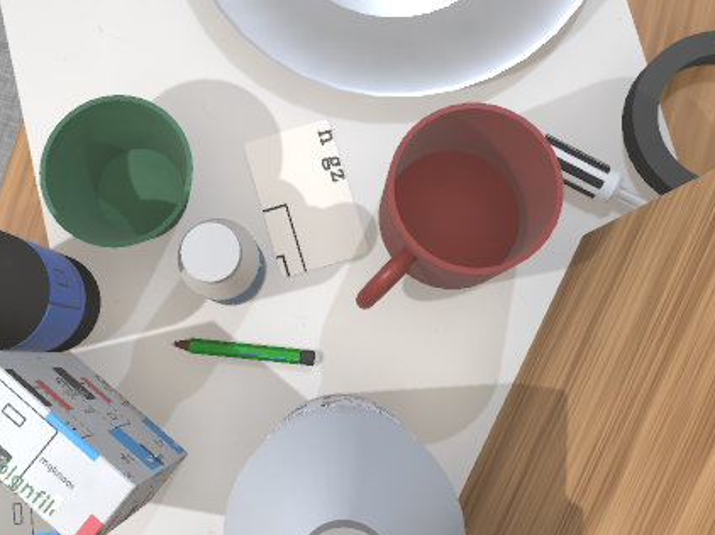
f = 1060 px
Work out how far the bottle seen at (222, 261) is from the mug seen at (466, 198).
Around 6.9 inches.
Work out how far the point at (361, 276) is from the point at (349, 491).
Around 11.4 inches.
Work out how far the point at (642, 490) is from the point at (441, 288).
Around 12.5 inches.
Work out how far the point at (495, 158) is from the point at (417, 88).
Around 2.4 inches.
